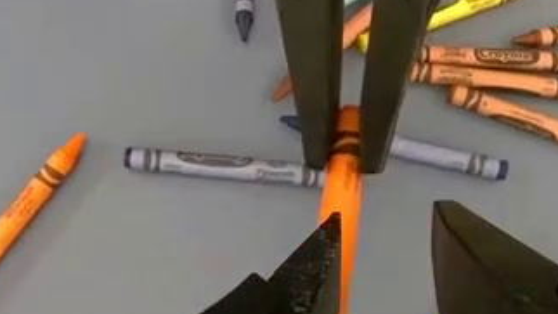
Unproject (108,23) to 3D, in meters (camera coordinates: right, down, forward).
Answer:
(-0.074, -0.058, 0.247)

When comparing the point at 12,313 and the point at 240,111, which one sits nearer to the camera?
the point at 12,313

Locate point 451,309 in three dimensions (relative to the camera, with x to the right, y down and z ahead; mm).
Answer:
(27, 24, 88)

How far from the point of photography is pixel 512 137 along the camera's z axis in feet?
0.747

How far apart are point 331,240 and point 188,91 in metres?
0.162

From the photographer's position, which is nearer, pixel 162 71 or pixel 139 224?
pixel 139 224

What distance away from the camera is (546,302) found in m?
0.065

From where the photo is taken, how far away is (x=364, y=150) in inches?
4.98

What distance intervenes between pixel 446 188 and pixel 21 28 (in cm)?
19.1

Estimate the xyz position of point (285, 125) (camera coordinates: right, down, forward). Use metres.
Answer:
(0.003, -0.013, 0.229)

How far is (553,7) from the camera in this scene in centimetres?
25.2

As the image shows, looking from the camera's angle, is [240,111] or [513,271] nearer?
[513,271]

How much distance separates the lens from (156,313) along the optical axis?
0.203 m

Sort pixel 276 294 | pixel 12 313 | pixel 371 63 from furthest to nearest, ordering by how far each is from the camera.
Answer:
pixel 12 313
pixel 371 63
pixel 276 294

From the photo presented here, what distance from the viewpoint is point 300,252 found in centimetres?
8.2

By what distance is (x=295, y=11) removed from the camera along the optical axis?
124 mm

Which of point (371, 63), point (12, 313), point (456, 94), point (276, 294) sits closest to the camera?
point (276, 294)

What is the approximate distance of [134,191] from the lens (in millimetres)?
219

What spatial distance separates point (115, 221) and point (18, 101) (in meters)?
0.066

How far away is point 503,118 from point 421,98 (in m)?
0.035

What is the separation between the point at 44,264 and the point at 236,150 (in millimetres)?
81

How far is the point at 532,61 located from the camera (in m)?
0.235

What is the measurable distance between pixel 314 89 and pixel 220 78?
0.117m
